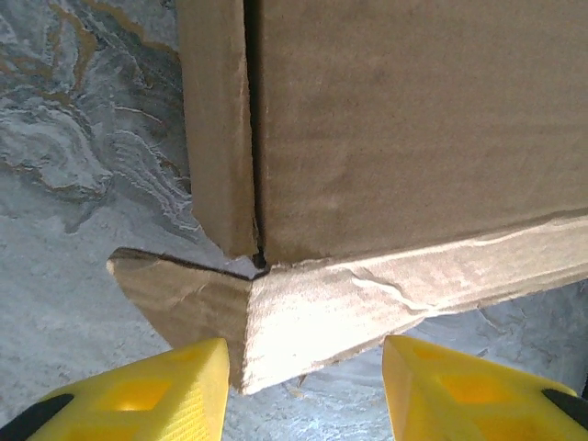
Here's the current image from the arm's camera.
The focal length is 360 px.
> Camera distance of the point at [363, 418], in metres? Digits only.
0.209
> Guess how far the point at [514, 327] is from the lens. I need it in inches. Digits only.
10.0
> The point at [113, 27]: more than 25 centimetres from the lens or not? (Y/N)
N
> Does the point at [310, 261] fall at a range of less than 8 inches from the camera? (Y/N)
Y
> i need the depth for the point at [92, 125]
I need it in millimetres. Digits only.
109
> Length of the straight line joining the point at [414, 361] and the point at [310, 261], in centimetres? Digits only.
3.3
